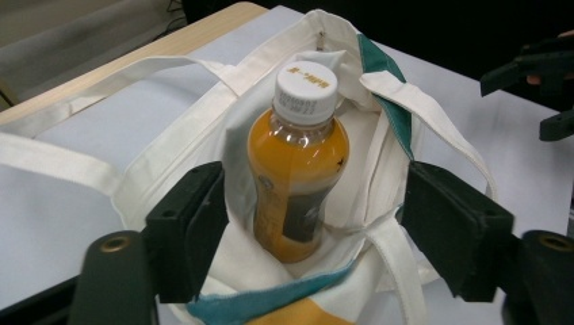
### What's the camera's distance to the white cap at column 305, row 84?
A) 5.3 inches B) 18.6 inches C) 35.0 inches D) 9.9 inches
A

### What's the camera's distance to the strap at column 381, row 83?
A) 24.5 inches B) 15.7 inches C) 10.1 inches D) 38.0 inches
C

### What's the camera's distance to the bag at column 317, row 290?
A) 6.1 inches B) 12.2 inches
A

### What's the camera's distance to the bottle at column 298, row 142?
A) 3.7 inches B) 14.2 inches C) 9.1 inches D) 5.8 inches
D

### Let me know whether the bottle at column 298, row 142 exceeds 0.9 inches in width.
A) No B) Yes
B

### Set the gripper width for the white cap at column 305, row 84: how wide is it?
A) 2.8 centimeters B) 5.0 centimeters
A

